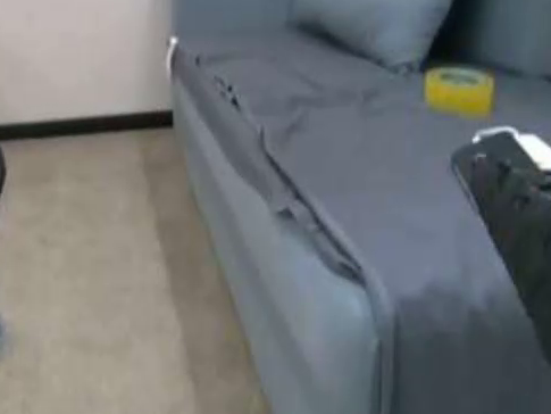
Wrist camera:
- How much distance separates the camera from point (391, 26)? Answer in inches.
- ~50.5 in.
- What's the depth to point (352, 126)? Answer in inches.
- ~37.9 in.
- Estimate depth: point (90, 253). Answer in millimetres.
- ~1265 mm.
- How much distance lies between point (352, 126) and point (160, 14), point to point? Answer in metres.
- ~1.128 m.
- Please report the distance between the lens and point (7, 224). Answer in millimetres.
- ~1346 mm.
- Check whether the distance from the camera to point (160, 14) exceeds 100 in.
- No.
